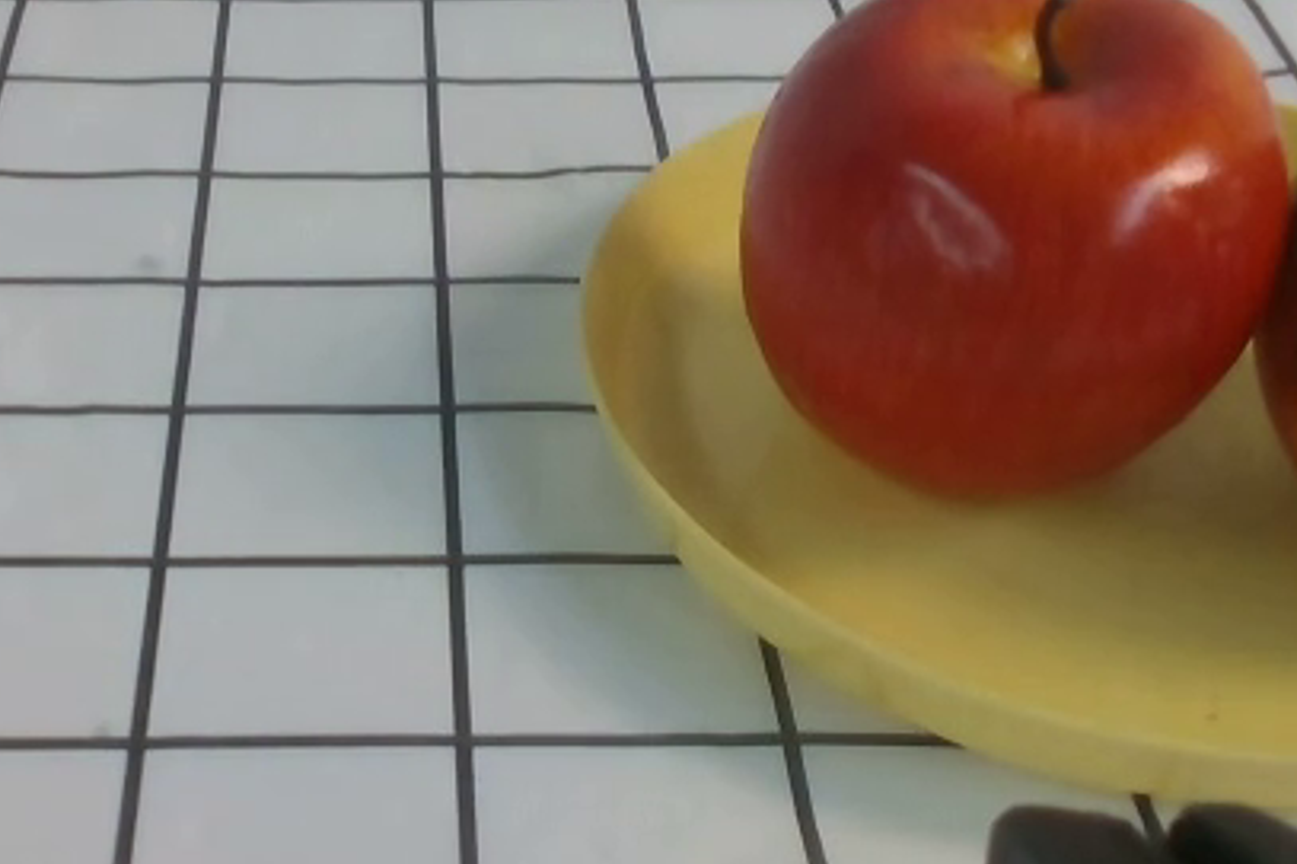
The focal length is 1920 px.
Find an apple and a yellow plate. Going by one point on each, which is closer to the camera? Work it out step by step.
Apple: pixel (1021, 192), depth ≈ 26.6 cm
Yellow plate: pixel (1177, 632), depth ≈ 29.4 cm
Depths: 26.6 < 29.4
Closer: apple
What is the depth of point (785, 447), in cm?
32.6
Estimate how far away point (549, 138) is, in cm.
41.1
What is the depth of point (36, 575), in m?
0.309
